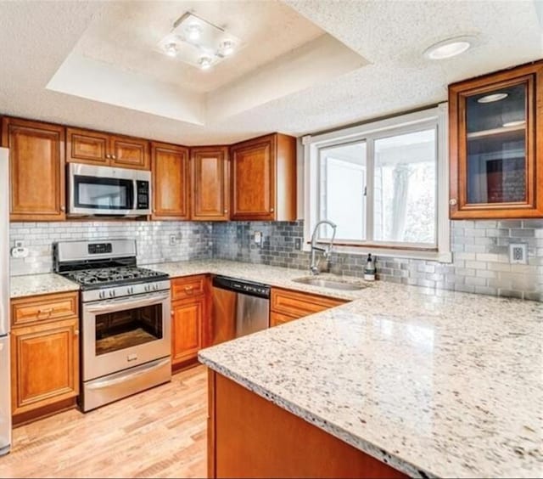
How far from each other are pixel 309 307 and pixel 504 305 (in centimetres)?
114

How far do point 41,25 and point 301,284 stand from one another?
201cm

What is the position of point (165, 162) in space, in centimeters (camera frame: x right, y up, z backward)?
(-104, 75, -335)

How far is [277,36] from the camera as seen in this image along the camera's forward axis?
6.17 feet

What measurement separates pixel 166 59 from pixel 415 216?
2.02m

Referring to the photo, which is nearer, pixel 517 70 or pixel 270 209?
pixel 517 70

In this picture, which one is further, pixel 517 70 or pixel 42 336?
pixel 42 336

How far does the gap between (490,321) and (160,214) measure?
2.78 meters

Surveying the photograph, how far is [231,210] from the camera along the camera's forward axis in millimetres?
3549

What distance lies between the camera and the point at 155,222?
11.8 feet

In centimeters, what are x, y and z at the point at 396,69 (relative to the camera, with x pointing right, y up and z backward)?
(64, 87, -177)

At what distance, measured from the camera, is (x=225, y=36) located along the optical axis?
6.04 feet

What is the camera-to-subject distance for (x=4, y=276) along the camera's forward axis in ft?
6.43

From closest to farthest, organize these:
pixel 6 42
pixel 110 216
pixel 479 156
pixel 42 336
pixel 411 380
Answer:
pixel 411 380
pixel 6 42
pixel 479 156
pixel 42 336
pixel 110 216

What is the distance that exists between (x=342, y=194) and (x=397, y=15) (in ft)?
6.02

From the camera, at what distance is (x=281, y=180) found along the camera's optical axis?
3133 mm

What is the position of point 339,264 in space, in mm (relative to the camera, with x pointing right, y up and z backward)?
(585, -215, -2953)

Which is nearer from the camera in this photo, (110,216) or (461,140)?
(461,140)

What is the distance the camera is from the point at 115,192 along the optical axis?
2.97 meters

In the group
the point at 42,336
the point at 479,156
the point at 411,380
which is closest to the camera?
the point at 411,380

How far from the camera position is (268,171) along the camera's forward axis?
3.15 m

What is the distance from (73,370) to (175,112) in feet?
6.54

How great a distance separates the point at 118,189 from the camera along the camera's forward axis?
9.80ft
